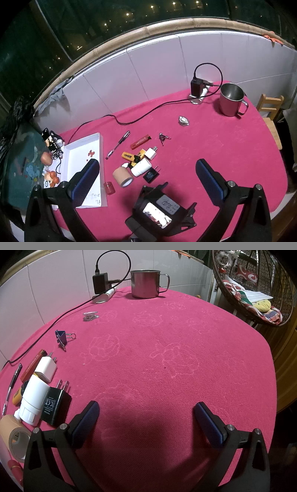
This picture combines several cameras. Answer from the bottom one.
deeper of the pink tablecloth at [176, 354] and the black plug at [100, 282] = the black plug
the binder clip at [62, 338] distance to camera = 0.156m
the white power strip at [104, 296] camera range = 0.275m
distance camera to the steel mug at [145, 283] = 0.252m
